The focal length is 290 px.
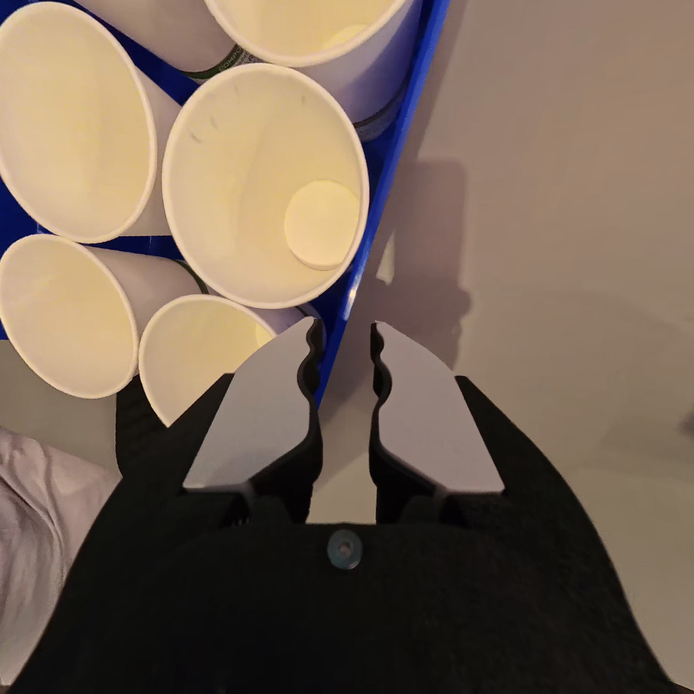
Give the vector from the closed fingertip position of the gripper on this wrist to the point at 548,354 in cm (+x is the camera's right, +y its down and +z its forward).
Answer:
(15.2, 1.6, 7.6)

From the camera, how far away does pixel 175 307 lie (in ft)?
0.457

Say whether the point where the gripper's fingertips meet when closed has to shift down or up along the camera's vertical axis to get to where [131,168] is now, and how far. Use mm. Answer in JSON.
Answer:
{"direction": "up", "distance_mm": 105}

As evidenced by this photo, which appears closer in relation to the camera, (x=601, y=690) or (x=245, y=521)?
(x=601, y=690)

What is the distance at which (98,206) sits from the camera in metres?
0.168

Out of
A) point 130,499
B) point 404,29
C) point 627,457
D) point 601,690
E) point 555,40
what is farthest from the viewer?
point 627,457

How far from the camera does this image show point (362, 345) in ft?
0.803

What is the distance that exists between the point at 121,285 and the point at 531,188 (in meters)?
0.251

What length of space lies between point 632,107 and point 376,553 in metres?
0.272

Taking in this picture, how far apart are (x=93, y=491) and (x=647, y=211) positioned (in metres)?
0.692

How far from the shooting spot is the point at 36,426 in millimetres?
350

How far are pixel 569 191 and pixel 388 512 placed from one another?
0.293m

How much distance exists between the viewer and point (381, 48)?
10.7 centimetres

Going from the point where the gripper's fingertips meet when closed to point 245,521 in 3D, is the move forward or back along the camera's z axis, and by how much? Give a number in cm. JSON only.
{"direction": "back", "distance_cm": 7.8}

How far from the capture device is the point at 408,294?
22.6 cm

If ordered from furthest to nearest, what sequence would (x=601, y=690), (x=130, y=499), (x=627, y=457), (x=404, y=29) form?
(x=627, y=457)
(x=404, y=29)
(x=130, y=499)
(x=601, y=690)

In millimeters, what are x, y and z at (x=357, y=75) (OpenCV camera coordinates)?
(4, -107, 115)

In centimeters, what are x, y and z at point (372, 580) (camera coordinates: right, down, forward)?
(0.4, 3.6, 4.5)

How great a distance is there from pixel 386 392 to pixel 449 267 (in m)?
0.159

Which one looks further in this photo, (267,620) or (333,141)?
(333,141)

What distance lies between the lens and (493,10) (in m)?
0.173

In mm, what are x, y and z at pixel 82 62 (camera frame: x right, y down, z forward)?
(-121, -130, 133)

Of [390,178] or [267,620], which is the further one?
[390,178]

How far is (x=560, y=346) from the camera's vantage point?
216 millimetres

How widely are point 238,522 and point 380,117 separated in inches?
7.46

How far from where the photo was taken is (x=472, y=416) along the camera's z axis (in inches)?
3.12

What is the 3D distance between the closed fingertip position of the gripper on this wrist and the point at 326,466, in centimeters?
19.3
